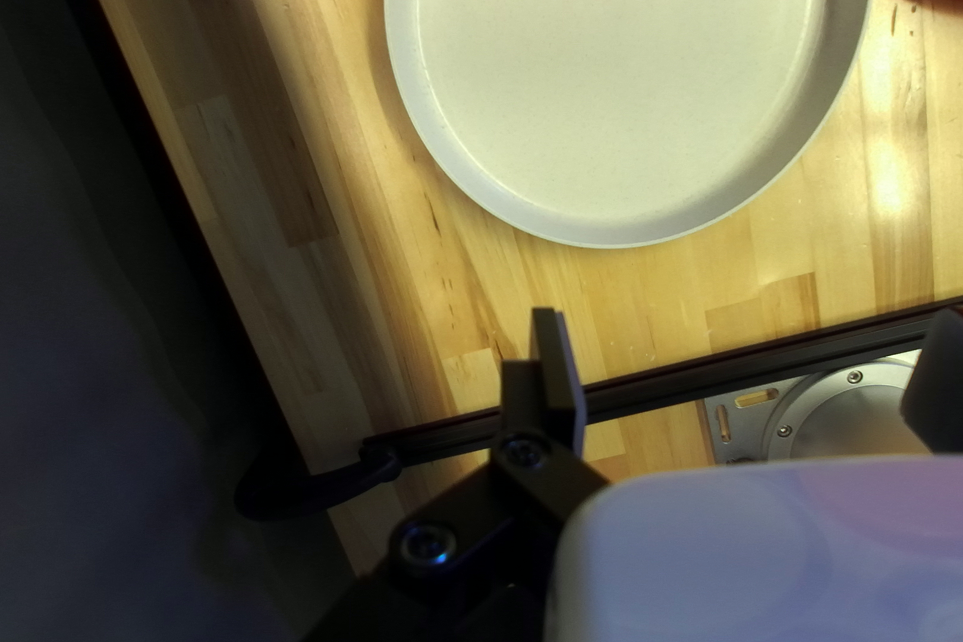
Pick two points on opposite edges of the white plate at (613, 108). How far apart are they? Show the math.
Actual size ~ 22.5 cm
Opposite edges: (414, 123), (821, 123)
Size in pixels = 821 - 414 = 407 px
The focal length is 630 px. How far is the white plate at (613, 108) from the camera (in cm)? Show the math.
Distance = focal length * actual size / size in pixels = 630 * 22.5 / 407 = 34.8 cm
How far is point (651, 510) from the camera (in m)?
0.074
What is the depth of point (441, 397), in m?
0.433
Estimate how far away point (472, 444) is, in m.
0.435
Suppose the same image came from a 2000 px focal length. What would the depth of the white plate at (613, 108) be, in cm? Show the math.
Distance = focal length * actual size / size in pixels = 2000 * 22.5 / 407 = 110.6 cm
